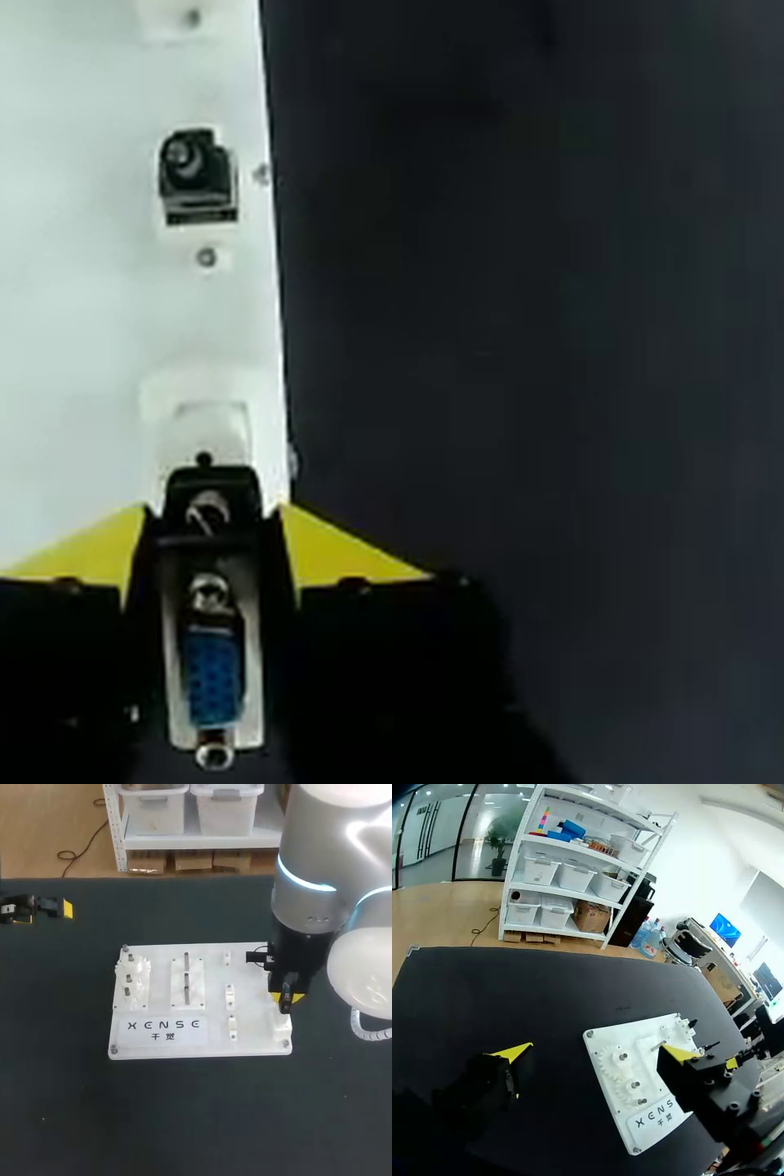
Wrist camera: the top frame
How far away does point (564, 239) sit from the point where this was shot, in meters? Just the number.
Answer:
0.202
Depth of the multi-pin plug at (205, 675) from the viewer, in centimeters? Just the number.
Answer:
10.5
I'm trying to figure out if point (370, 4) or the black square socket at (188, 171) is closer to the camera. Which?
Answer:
black square socket at (188, 171)
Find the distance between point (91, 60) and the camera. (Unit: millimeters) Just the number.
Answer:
162
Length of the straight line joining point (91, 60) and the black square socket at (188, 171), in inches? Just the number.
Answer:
2.0
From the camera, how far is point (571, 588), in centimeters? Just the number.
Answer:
21.6
